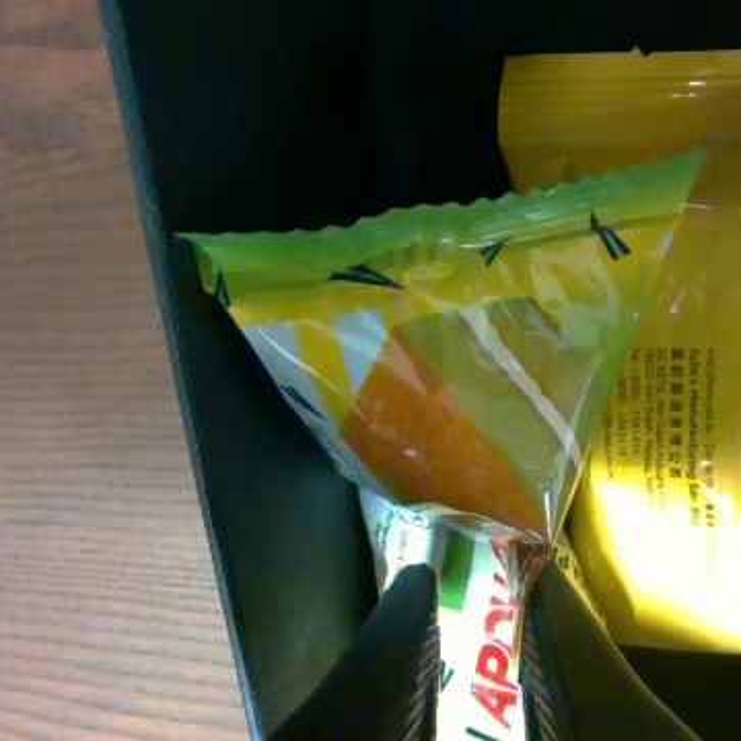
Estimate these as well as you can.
Looking at the gripper, you'd find the yellow packet near x=721, y=353 off to the right in this shot.
For the green-and-orange packet near x=457, y=353 to get to the yellow packet near x=721, y=353, it must be dragged across the image to the right.
best vertical move in the frame to get away from the green-and-orange packet near x=457, y=353: down
